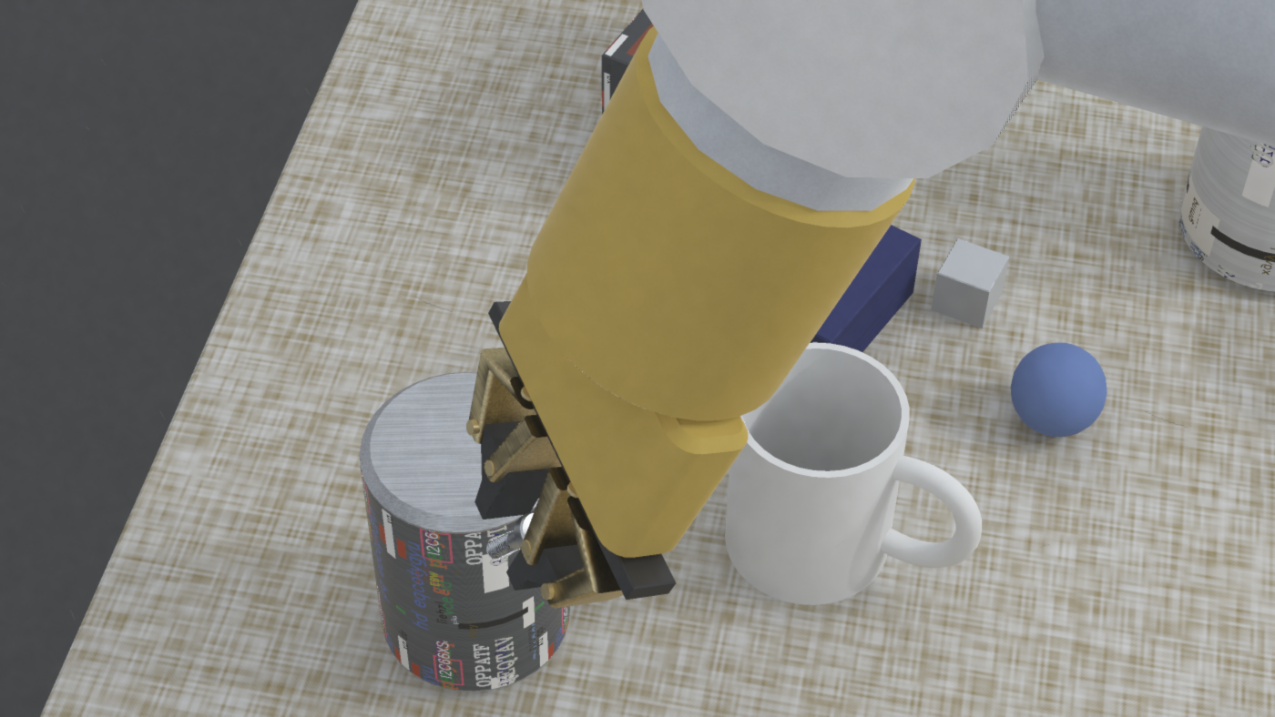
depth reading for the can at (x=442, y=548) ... 773 millimetres.
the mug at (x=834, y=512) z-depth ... 831 millimetres.
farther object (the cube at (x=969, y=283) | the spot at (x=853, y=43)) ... The cube at (x=969, y=283).
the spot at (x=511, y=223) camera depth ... 1014 millimetres.
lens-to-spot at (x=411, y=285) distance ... 988 millimetres.
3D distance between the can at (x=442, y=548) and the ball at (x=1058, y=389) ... 281 millimetres.
